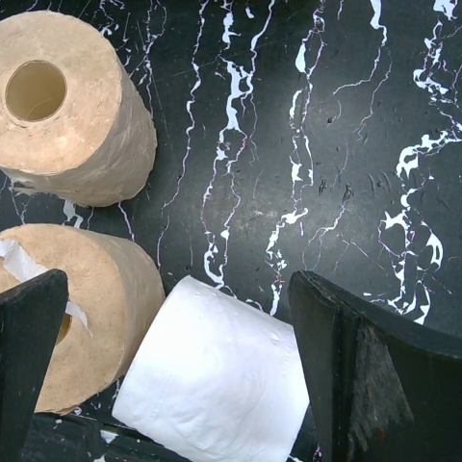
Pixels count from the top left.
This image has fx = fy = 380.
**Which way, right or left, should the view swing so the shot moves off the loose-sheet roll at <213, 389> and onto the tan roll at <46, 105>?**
left

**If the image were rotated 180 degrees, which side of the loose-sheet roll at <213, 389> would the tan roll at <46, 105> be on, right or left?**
right

